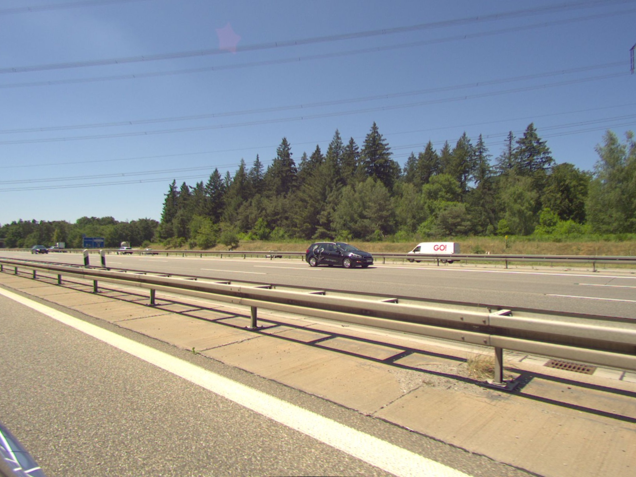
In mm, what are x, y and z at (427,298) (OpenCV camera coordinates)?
(2816, 1502, 10211)

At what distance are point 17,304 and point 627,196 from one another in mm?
65854

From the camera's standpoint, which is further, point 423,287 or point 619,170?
point 619,170

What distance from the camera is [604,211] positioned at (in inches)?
2173

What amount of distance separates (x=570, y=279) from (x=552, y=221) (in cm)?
6664

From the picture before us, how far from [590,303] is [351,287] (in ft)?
20.8

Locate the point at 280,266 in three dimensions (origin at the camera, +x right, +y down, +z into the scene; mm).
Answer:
(-2392, 1737, 25011)

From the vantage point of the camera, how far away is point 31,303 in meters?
10.1

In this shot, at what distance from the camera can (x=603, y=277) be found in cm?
1528

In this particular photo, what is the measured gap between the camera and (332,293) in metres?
11.5

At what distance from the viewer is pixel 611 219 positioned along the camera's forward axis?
2125 inches

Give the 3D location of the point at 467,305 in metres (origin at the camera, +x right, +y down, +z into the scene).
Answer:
(3.34, 1.46, 8.89)

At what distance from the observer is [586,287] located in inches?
485

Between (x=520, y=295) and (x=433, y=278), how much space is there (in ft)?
17.4

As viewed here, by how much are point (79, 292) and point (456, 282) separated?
12600mm

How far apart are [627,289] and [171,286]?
40.8ft

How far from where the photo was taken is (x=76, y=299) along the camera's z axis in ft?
35.0

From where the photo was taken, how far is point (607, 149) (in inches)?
2175

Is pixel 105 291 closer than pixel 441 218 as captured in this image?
Yes

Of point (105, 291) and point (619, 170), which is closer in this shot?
point (105, 291)

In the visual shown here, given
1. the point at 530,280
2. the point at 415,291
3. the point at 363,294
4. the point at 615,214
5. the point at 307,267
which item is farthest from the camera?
the point at 615,214

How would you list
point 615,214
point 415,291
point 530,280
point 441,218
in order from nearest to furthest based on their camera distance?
point 415,291 < point 530,280 < point 615,214 < point 441,218

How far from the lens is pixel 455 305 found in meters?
8.93
